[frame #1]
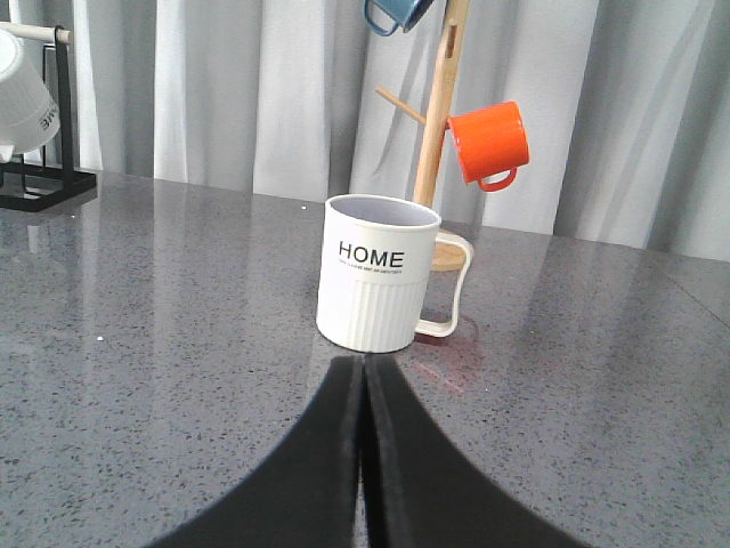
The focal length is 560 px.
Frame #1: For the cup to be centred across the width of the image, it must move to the left.
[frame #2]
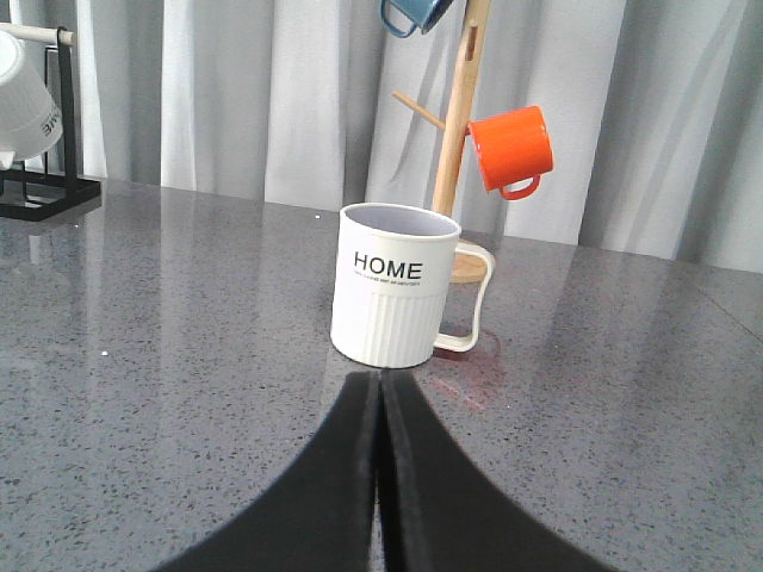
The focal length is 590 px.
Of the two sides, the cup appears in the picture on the right.
